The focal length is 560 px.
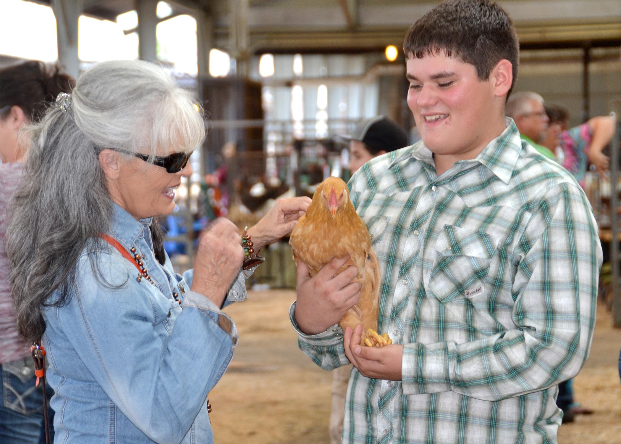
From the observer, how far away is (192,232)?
8062mm

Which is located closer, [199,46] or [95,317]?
[95,317]

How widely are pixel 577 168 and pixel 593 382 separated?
2.06 meters

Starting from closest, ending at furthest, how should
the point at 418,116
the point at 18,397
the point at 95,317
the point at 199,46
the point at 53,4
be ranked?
the point at 95,317, the point at 418,116, the point at 18,397, the point at 53,4, the point at 199,46

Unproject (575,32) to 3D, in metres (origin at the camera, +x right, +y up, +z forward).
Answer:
(7.07, 5.05, 14.80)

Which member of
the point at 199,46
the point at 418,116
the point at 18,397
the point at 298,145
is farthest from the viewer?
the point at 199,46

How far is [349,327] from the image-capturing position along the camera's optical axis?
5.09 ft

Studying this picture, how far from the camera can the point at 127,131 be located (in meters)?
1.38

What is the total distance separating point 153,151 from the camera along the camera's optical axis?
1.41m

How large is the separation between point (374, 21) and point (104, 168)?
15109 millimetres

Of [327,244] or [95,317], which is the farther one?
[327,244]

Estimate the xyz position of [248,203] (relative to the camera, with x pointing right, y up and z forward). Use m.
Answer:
(-1.04, 0.31, 9.37)

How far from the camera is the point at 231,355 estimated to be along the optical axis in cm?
147

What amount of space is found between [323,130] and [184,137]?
16.6m

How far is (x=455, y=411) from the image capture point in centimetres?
143

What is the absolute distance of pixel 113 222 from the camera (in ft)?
4.70

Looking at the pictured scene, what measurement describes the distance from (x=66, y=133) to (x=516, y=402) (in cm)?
133

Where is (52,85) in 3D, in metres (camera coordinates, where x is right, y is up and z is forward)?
(-1.09, 0.58, 2.35)

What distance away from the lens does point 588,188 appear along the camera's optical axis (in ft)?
26.7

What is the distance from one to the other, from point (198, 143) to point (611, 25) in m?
16.2

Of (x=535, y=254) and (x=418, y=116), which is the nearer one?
(x=535, y=254)

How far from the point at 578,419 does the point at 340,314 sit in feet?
11.4

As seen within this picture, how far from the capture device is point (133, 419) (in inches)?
50.4
